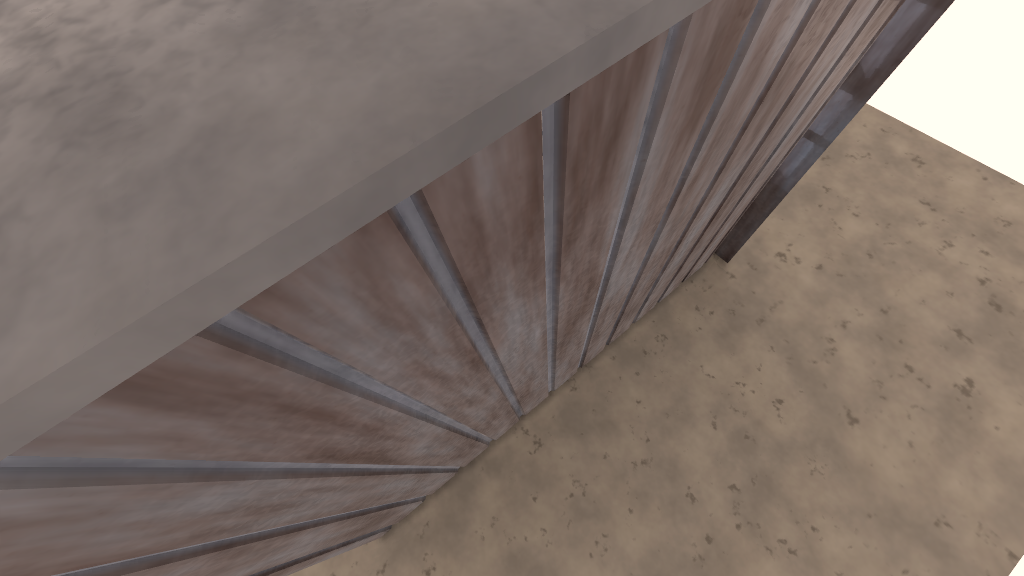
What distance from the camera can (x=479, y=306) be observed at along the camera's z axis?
818mm

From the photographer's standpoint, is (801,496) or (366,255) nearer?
(366,255)

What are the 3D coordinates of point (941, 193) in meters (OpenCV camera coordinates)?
(3.181, -0.700, 2.843)

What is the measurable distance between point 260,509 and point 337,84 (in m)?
0.929

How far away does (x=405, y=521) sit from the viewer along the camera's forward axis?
2.249 meters

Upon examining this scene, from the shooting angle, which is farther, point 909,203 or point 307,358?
point 909,203

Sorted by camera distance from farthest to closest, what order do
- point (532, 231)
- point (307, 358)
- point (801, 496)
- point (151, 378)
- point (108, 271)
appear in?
1. point (801, 496)
2. point (532, 231)
3. point (307, 358)
4. point (151, 378)
5. point (108, 271)

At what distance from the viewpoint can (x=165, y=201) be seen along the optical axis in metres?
0.290

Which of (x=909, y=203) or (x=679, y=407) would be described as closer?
(x=679, y=407)

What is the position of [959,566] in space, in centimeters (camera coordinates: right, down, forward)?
(226.3, 140.9, 194.1)

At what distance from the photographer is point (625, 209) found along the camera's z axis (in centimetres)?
99.4

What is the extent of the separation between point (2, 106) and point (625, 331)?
2.619 m

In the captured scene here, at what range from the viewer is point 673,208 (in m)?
1.229

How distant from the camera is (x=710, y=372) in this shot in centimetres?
245.0

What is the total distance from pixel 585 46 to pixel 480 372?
96.6 centimetres

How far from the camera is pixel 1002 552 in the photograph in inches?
76.74

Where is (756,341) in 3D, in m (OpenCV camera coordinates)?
(1.597, 0.349, 2.507)

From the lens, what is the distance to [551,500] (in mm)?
2227

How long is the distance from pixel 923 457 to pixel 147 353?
10.850 feet

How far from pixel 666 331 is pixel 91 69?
269.6cm

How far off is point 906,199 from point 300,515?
4141 mm

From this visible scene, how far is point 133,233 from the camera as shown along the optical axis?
0.280 metres

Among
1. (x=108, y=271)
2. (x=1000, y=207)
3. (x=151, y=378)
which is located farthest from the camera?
(x=1000, y=207)
